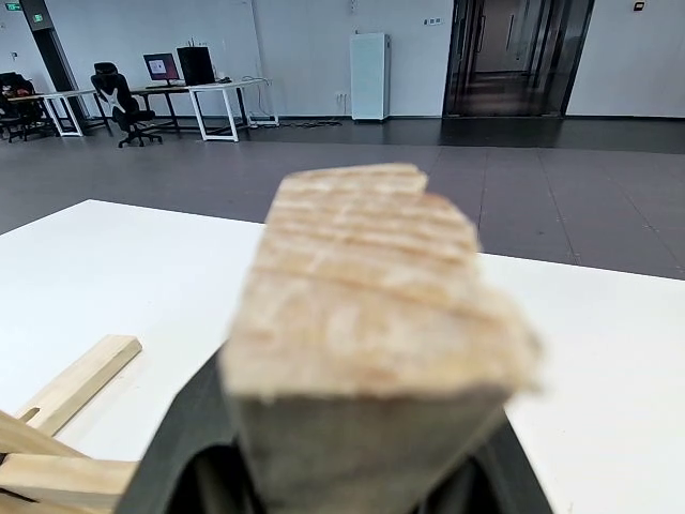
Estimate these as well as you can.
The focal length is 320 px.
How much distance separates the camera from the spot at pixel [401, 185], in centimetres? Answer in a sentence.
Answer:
Relative to the camera, the spot at pixel [401, 185] sits at a depth of 6.2 cm.
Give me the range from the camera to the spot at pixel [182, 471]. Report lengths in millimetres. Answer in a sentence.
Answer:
The spot at pixel [182, 471] lies at roughly 50 mm from the camera.
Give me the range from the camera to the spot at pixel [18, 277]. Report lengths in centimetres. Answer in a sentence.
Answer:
The depth of the spot at pixel [18, 277] is 43.3 cm.
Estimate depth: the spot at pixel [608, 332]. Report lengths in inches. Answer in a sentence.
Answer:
The spot at pixel [608, 332] is at a depth of 11.2 in.
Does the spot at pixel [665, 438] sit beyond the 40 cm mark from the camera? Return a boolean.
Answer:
false
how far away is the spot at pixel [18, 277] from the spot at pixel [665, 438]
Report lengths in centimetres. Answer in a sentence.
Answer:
A string stretched from the spot at pixel [665, 438] to the spot at pixel [18, 277] would measure 69.6 cm.
